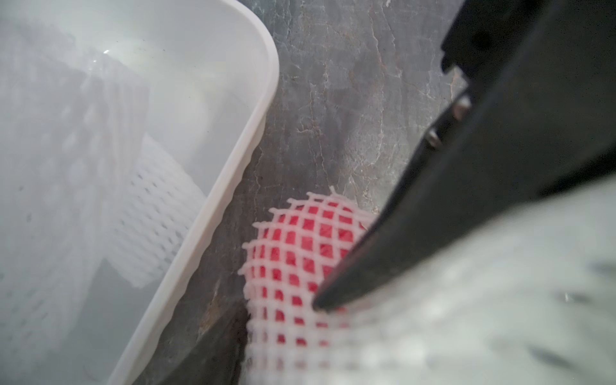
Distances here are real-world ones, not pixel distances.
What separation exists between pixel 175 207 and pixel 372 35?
24.7cm

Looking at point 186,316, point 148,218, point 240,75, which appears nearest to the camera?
point 148,218

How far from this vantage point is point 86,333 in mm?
131

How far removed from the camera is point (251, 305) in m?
0.086

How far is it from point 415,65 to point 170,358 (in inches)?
12.61

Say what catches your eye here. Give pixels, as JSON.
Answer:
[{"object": "net", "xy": [293, 253]}]

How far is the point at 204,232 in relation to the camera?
0.100 meters

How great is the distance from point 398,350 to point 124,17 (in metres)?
0.247

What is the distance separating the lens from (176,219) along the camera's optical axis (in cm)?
12.6

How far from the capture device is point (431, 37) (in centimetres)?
25.1

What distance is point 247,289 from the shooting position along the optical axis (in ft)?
0.291

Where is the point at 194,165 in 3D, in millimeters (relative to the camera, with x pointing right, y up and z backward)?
(-88, 17, -165)

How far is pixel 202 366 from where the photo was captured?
0.198ft

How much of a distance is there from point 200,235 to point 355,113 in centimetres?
16.8

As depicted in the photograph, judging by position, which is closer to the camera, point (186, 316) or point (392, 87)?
point (186, 316)

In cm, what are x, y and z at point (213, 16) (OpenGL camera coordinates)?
(-6.3, 10.5, -14.1)

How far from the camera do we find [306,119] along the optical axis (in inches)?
7.71

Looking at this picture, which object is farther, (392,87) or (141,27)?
(392,87)
